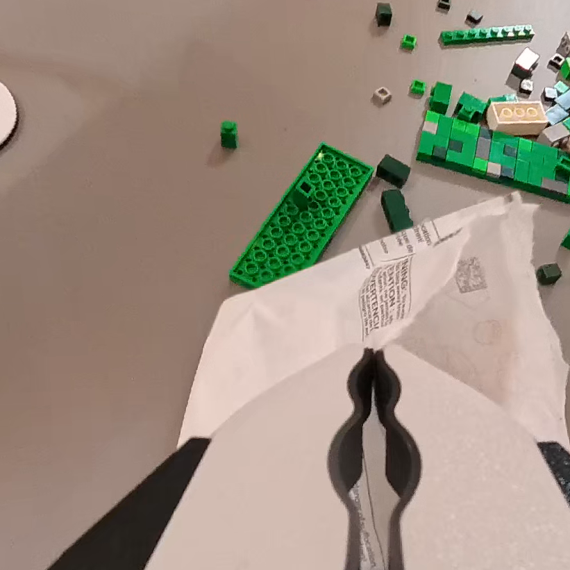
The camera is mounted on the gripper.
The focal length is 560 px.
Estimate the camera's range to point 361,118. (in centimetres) 34.1cm
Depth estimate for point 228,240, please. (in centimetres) 29.5cm
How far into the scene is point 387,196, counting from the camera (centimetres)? 30.2cm
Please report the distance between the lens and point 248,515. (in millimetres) 78mm
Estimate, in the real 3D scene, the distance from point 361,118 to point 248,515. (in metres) 0.296m
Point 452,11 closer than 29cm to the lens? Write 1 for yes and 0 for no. 0
